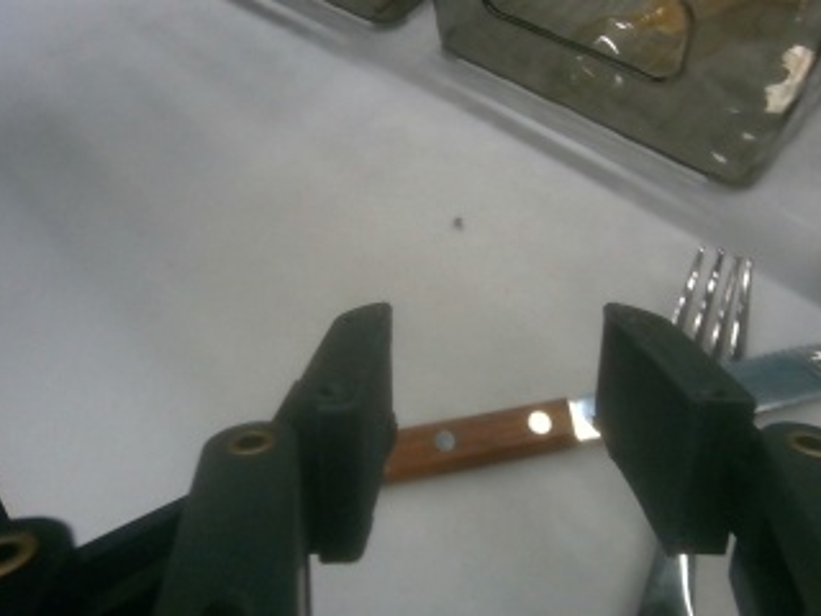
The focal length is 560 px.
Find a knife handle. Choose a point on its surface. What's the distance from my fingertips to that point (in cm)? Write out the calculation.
Where the fingertips would meet: pixel (489, 340), depth ≈ 11.2 cm
Knife handle: pixel (504, 435), depth ≈ 15.7 cm
Ahead = object depth - fingertip depth = 15.7 - 11.2 = 4.5 cm
Right of the fingertips ≈ 0.8 cm
Down from the fingertips ≈ 2.9 cm
Straight-line distance = √(ahead² + right² + down²) = √(4.5² + 0.8² + 2.9²) = 5.4 cm
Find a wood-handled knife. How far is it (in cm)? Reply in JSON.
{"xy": [788, 378], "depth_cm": 15.8}
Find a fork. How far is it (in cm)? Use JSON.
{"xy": [709, 316], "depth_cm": 17.5}
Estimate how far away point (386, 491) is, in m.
0.162
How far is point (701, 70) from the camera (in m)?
0.169
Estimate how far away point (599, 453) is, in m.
0.159
